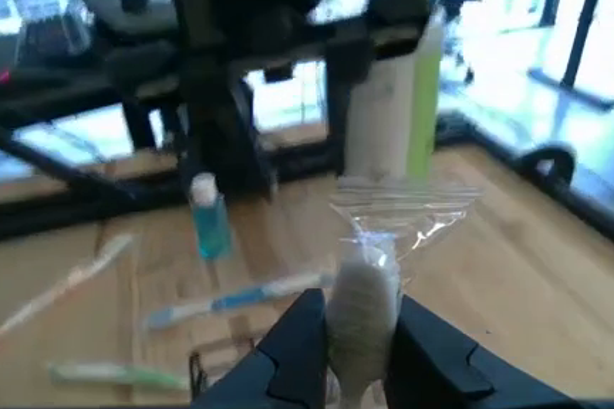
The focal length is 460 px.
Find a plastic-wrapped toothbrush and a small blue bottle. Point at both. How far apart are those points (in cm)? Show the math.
Plastic-wrapped toothbrush: pixel (286, 287), depth ≈ 45.8 cm
Small blue bottle: pixel (208, 202), depth ≈ 47.2 cm
Offset in the image plane ≈ 11.8 cm
Depth offset = 47.2 − 45.8 = 1.4 cm
Distance = √(offset in the image plane² + depth offset²) = √(11.8² + 1.4²) = 11.9 cm
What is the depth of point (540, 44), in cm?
344.8
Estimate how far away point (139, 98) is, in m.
0.268
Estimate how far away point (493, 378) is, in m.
0.064
